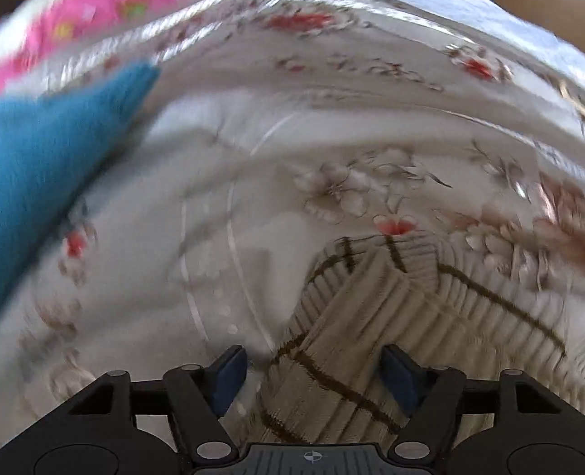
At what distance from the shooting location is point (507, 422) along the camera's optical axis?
0.174 feet

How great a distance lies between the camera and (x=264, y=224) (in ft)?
0.662

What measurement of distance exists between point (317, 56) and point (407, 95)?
12.4 centimetres

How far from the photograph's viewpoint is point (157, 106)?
0.260 metres

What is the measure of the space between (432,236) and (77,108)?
0.858ft

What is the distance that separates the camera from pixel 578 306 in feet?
0.543

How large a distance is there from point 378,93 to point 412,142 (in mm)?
76

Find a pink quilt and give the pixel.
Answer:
[86, 7]

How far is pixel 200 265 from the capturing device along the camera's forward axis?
183mm

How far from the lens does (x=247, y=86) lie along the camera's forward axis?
0.271 metres

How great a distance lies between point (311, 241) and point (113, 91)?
18.3 cm

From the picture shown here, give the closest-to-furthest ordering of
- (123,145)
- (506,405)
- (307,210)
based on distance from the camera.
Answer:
(506,405) → (307,210) → (123,145)

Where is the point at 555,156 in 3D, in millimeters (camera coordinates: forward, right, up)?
(267, 271, 94)

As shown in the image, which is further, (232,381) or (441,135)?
(441,135)

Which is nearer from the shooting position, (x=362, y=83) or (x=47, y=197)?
(x=47, y=197)

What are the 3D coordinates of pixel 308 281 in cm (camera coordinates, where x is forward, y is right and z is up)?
(18.2, 0.8, -2.4)

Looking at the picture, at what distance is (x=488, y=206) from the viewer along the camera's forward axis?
0.217 m

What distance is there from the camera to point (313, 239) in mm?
198
